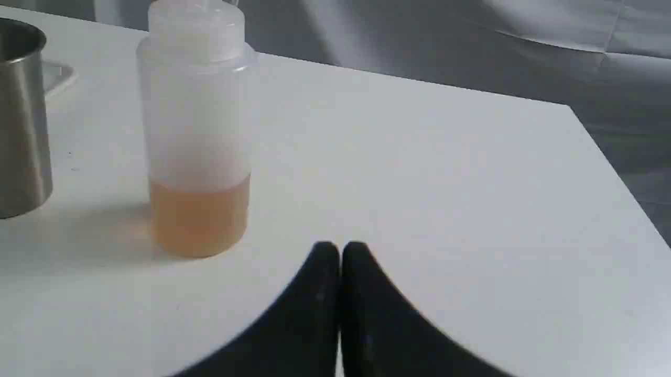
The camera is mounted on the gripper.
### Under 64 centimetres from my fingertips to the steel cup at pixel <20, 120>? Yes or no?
Yes.

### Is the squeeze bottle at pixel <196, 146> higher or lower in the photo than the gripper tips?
In the photo, the squeeze bottle at pixel <196, 146> appears higher than the gripper tips.

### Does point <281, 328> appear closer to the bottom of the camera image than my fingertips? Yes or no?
Yes.

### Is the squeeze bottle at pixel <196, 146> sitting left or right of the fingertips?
Going by the photo, left.

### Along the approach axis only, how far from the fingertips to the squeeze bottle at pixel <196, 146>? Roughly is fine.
About 7 inches, forward only.

